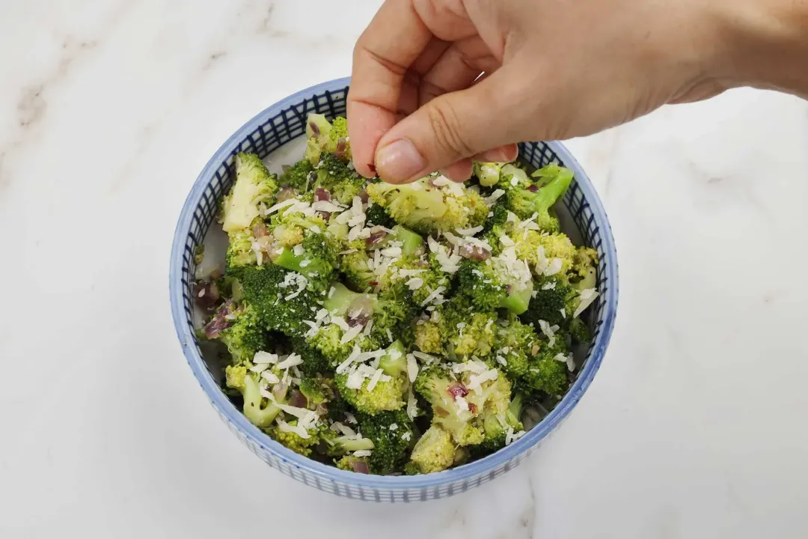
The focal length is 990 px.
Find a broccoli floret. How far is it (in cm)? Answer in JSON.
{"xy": [430, 204], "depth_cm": 36.6}
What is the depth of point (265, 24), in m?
0.483
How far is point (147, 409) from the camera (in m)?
0.406
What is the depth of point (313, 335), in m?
0.357
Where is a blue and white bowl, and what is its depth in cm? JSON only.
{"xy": [209, 373], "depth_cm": 35.1}
